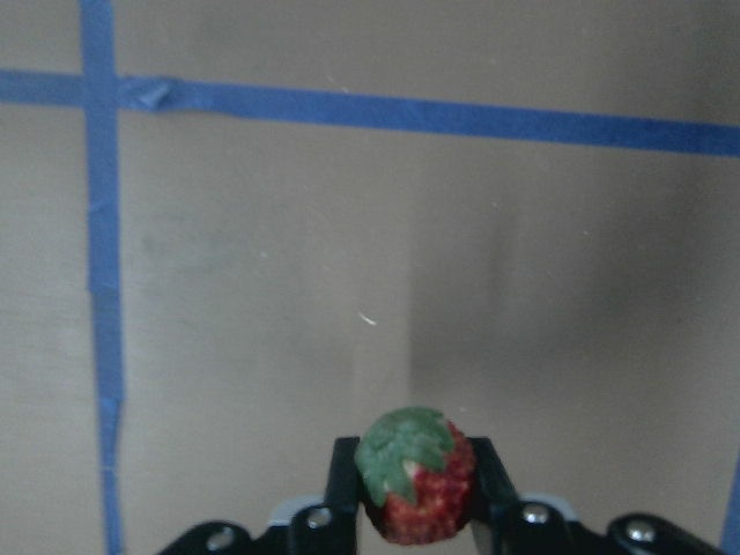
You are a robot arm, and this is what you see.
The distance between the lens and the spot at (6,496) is 19 centimeters.
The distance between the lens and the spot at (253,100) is 17 centimeters.
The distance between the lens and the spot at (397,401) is 19 centimeters.
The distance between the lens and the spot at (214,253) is 18 centimeters.
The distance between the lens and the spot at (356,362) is 19 centimeters.
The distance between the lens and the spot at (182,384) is 19 centimeters.
